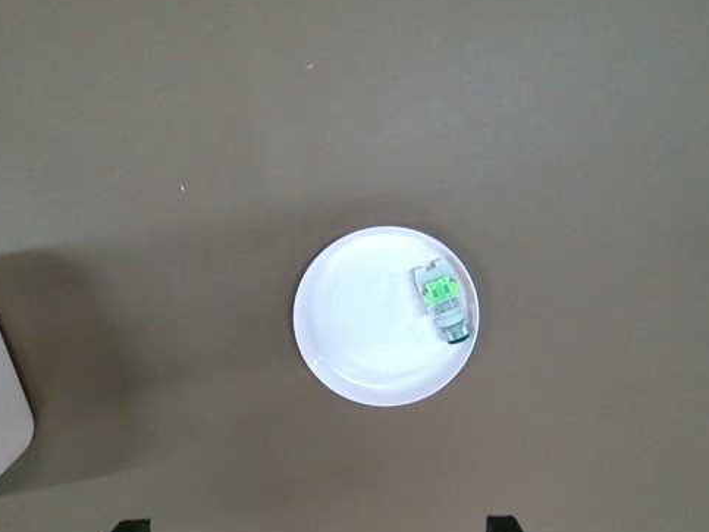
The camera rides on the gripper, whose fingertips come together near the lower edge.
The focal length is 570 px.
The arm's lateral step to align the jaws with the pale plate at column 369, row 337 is 2.7 centimetres right.
